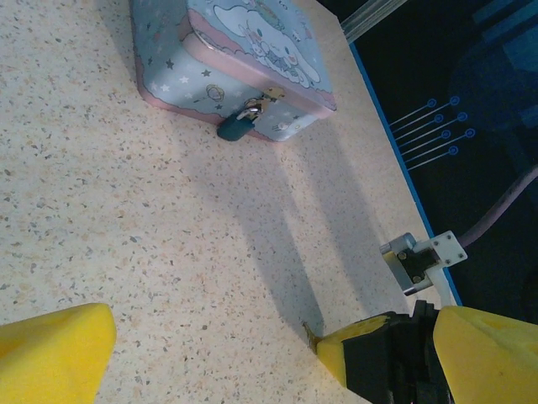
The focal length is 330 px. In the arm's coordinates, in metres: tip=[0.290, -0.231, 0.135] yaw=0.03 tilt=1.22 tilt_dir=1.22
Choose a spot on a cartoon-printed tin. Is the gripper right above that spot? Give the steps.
Cartoon-printed tin: pixel (212, 56)
Where the gripper would land: (98, 360)
Offset right in the picture ~ -0.008 m, ignoring height (the point only appears right of the landing spot because of the viewpoint)
Offset up in the picture ~ 0.175 m
Picture right, in the arm's axes = (cos(yaw), sin(yaw)) = (cos(0.03), sin(0.03)) = (1.000, 0.030)
Picture up, in the arm's axes = (-sin(yaw), cos(yaw)) = (-0.030, 1.000)
Move = offset right * picture right + offset up * picture up = -0.008 * (1.000, 0.030) + 0.175 * (-0.030, 1.000) = (-0.013, 0.175) m
New position = tip + move = (0.290, -0.231) + (-0.013, 0.175) = (0.277, -0.056) m
Distance to move = sqrt((-0.013)**2 + 0.175**2) = 0.175 m
Lined up (within 0.02 m)? 0.175 >= 0.02, so no
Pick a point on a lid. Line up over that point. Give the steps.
Lid: pixel (262, 44)
Where the gripper would land: (98, 360)
Offset right in the picture ~ 0.029 m
Offset up in the picture ~ 0.226 m
Picture right, in the arm's axes = (cos(yaw), sin(yaw)) = (cos(0.03), sin(0.03)) = (1.000, 0.030)
Picture up, in the arm's axes = (-sin(yaw), cos(yaw)) = (-0.030, 1.000)
Move = offset right * picture right + offset up * picture up = 0.029 * (1.000, 0.030) + 0.226 * (-0.030, 1.000) = (0.022, 0.227) m
New position = tip + move = (0.290, -0.231) + (0.022, 0.227) = (0.312, -0.004) m
Distance to move = sqrt(0.022**2 + 0.227**2) = 0.228 m
Already lined up (within 0.02 m)? 0.228 >= 0.02, so no
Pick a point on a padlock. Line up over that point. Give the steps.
Padlock: pixel (238, 125)
Where the gripper would land: (98, 360)
Offset right in the picture ~ 0.054 m
Offset up in the picture ~ 0.191 m
Picture right, in the arm's axes = (cos(yaw), sin(yaw)) = (cos(0.03), sin(0.03)) = (1.000, 0.030)
Picture up, in the arm's axes = (-sin(yaw), cos(yaw)) = (-0.030, 1.000)
Move = offset right * picture right + offset up * picture up = 0.054 * (1.000, 0.030) + 0.191 * (-0.030, 1.000) = (0.048, 0.193) m
New position = tip + move = (0.290, -0.231) + (0.048, 0.193) = (0.338, -0.038) m
Distance to move = sqrt(0.048**2 + 0.193**2) = 0.199 m
Already lined up (within 0.02 m)? 0.199 >= 0.02, so no
